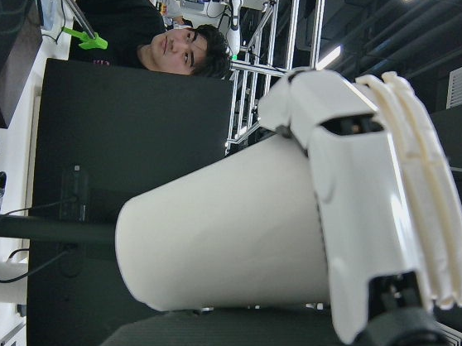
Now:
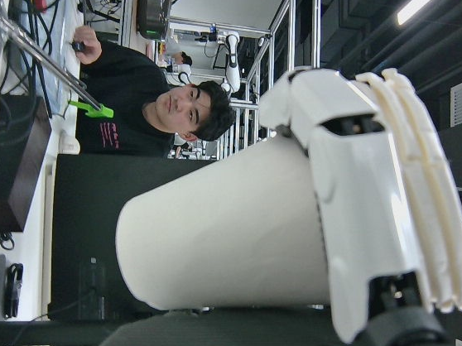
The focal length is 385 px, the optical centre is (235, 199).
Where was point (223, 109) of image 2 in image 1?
[219, 54]
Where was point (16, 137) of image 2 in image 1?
[6, 30]
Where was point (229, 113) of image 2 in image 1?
[225, 60]
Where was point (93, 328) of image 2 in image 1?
[73, 226]
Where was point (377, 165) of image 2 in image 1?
moved
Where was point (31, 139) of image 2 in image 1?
[20, 38]
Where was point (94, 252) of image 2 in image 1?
[78, 160]
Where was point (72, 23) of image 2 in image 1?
out of view
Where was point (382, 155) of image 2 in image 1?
moved
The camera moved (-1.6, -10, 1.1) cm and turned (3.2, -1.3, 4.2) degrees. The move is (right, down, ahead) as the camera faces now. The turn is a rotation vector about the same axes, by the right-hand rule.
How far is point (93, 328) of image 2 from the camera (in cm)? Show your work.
Same point in image 1: (73, 226)
Lens distortion: small
Corrected for the turn = (73, 226) rotated by (-3.2, 1.3, -4.2) degrees = (85, 259)
Shift in y = 259 - 328 = -69 px
Pixels from centre = 259 - 199 = 60 px
Depth = (focal length · move down - pixels from centre · move ahead) / shift = (385 · (-10) - 60 · 1.1) / (-69) = (-3850 - 66) / (-69) = -3916 / (-69) = 56.8 cm
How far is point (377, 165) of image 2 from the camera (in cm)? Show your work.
Same point in image 1: it moved, so can't triangulate
Estimated depth ≈ 8.8 cm
